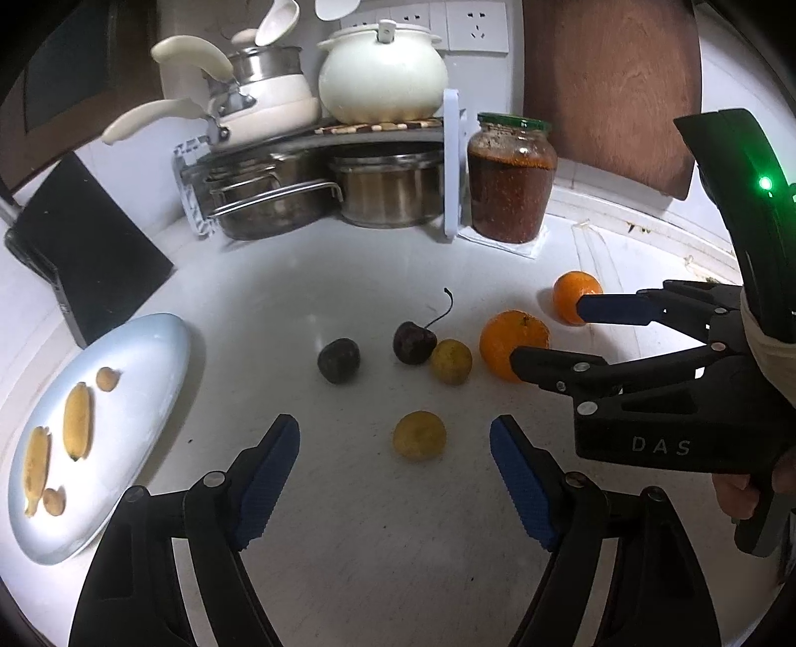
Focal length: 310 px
### In the real world, how wide is the yellow fruit @ (451, 358) in cm?
2.6 centimeters

### The yellow fruit @ (451, 358) from the jar @ (512, 160), distance in cm?
21.7 centimeters

